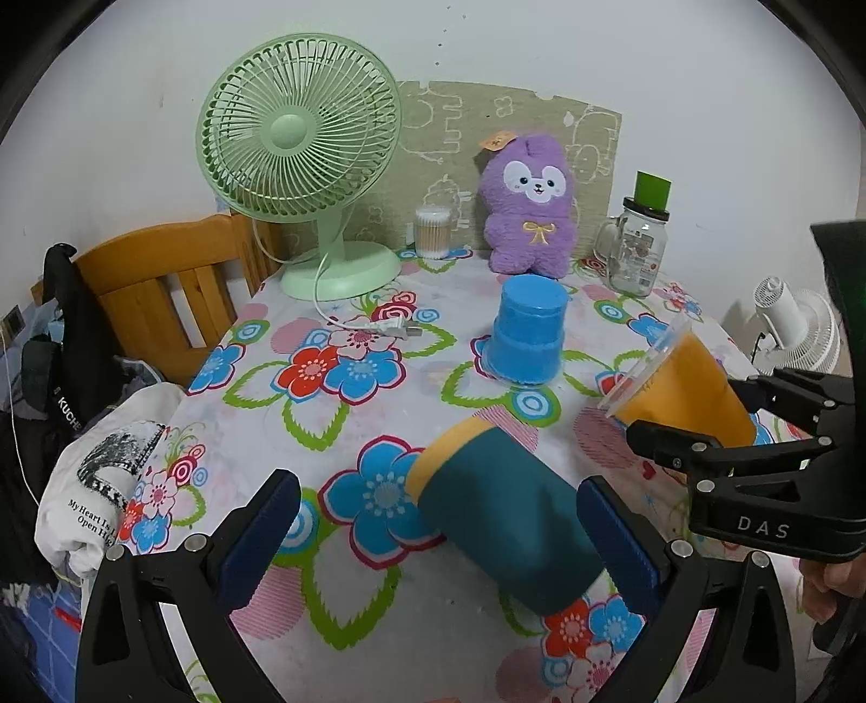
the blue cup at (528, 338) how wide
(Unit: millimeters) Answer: Roughly 59 mm.
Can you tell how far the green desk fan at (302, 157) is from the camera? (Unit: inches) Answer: I'd estimate 10 in.
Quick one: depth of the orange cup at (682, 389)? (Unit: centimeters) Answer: Around 12 cm.
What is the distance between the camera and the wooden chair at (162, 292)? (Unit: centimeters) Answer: Close to 50 cm.
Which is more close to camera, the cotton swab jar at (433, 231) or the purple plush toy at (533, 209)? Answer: the purple plush toy
